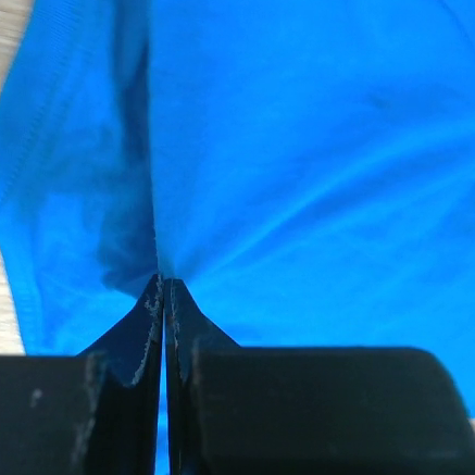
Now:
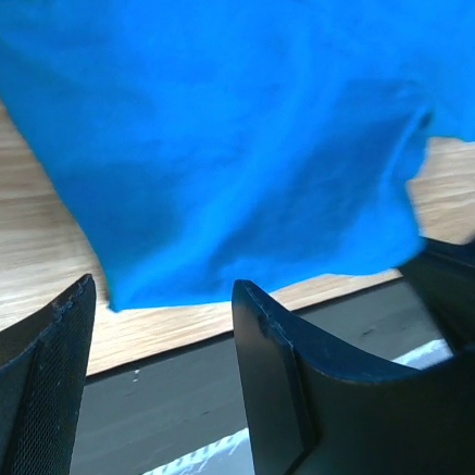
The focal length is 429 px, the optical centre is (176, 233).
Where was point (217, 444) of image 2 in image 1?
out of view
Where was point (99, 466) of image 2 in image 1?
out of view
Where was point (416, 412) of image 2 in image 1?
on the gripper
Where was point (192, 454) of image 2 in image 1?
out of view
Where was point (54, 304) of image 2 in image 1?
on the gripper
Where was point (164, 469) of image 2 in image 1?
out of view
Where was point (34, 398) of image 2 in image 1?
on the gripper
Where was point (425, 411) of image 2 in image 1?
on the gripper
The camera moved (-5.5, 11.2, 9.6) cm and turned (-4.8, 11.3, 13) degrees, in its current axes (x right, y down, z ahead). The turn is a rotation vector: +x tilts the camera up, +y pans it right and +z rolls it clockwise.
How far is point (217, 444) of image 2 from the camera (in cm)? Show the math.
Match in image 1: out of view, so can't triangulate
Depth by eye ≈ 30.5 cm
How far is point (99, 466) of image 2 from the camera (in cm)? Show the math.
Match in image 1: out of view, so can't triangulate
Depth by eye ≈ 24.3 cm
